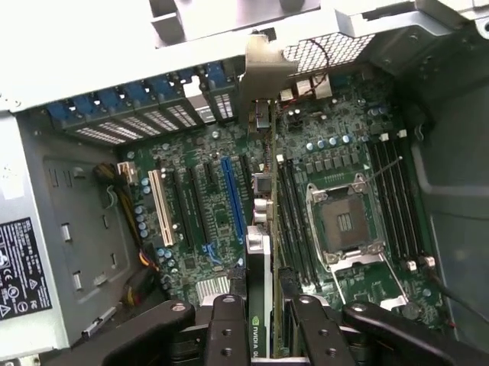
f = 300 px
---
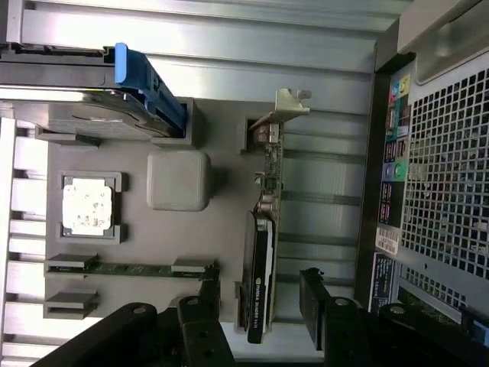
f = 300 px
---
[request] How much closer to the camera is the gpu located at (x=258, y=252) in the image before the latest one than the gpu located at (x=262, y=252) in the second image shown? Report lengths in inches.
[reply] 2.7 inches
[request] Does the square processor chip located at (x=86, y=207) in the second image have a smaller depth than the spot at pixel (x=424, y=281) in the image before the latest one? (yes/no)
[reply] yes
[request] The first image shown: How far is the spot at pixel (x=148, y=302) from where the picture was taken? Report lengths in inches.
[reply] 11.7 inches
